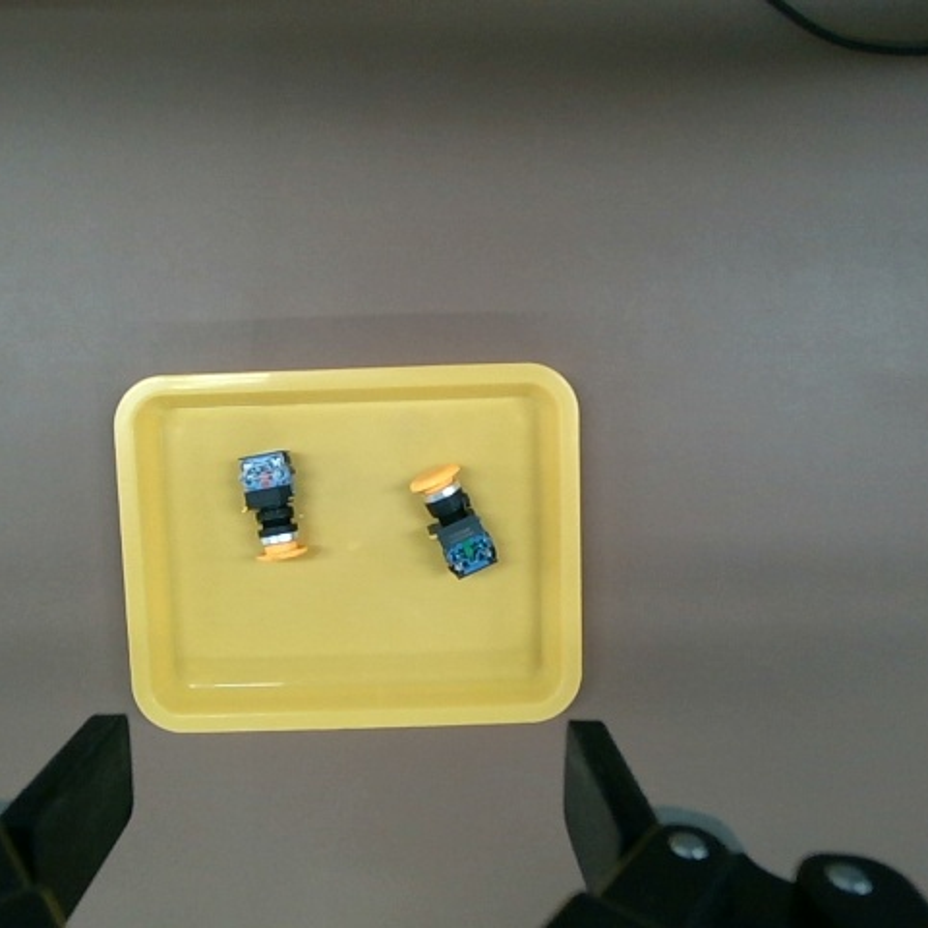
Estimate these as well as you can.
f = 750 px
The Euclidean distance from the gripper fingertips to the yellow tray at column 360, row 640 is 42.0 cm.
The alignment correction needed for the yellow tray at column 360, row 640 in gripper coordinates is 2.0 cm to the left and 12.1 cm down.
